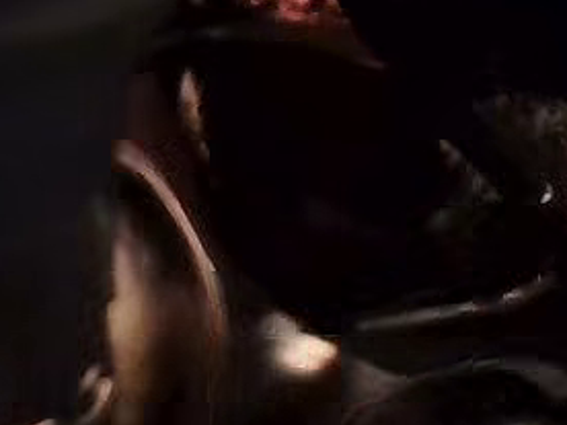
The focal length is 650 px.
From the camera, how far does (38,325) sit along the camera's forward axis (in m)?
0.108

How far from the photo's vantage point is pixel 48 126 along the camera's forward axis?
78 mm

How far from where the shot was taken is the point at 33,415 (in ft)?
0.432

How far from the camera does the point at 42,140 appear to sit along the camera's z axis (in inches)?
3.09

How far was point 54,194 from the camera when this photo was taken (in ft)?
0.265

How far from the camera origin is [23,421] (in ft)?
0.447
